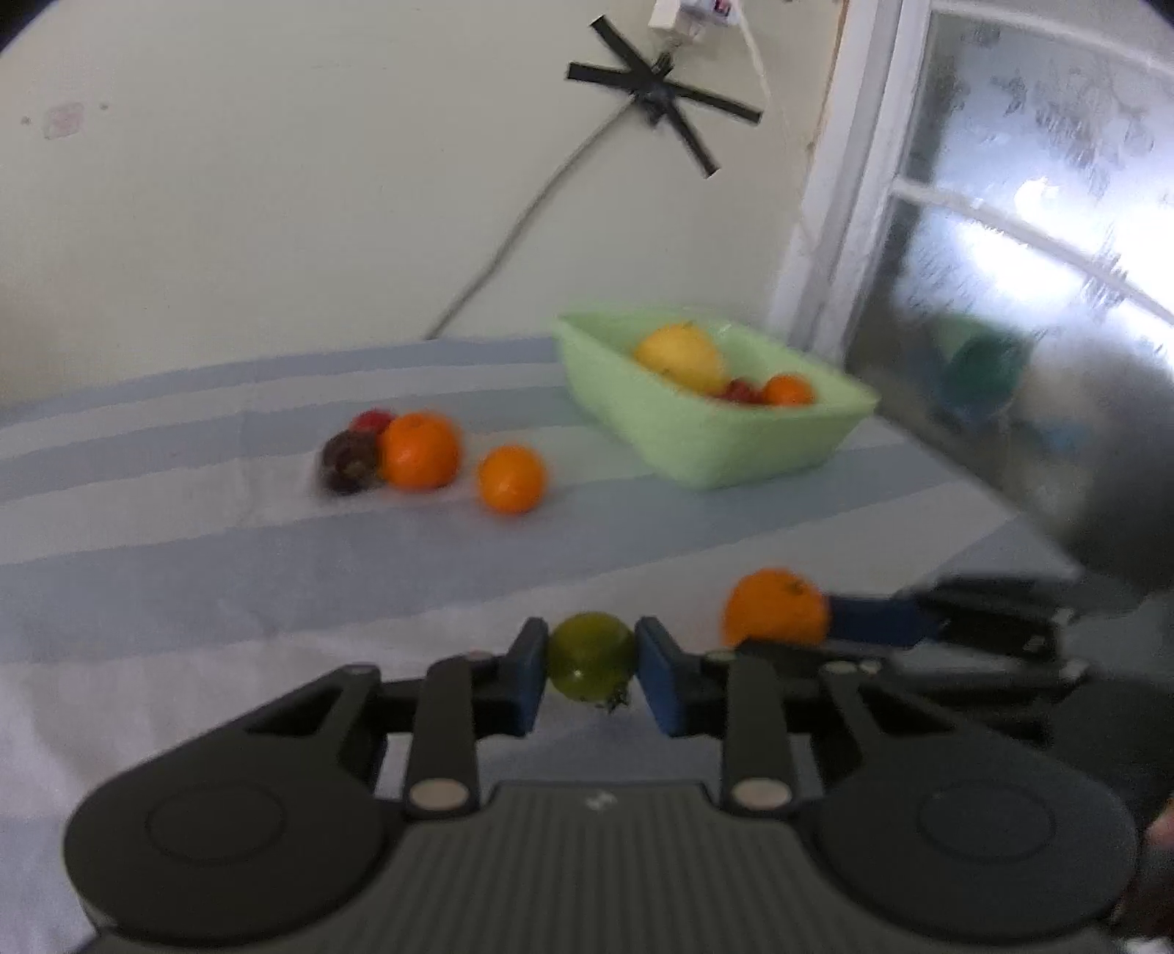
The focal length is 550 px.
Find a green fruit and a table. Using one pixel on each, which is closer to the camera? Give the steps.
Green fruit: pixel (591, 654), depth: about 13.3 cm
Table: pixel (183, 587), depth: about 15.7 cm
Depths: 13.3 < 15.7
Answer: green fruit
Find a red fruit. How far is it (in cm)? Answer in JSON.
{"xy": [372, 422], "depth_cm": 24.1}
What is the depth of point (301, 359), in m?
0.357
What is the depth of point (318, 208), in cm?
32.7
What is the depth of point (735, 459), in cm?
26.9
